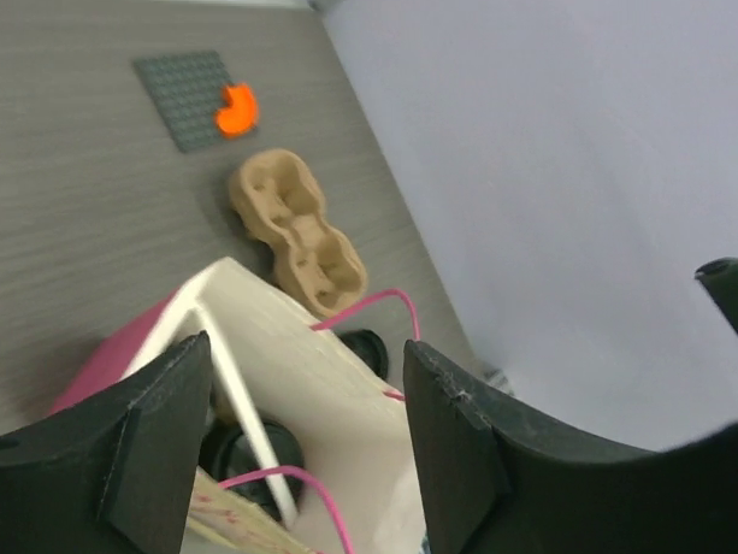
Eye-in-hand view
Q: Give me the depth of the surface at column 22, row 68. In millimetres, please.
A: I'd say 517 millimetres.
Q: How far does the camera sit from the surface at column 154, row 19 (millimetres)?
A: Somewhere near 658 millimetres.
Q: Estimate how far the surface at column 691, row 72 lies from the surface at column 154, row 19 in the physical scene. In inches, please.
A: Somewhere around 26.3 inches.
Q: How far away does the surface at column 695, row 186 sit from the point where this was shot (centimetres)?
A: It's roughly 68.7 centimetres from the lens.
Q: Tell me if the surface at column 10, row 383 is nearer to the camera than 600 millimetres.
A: yes
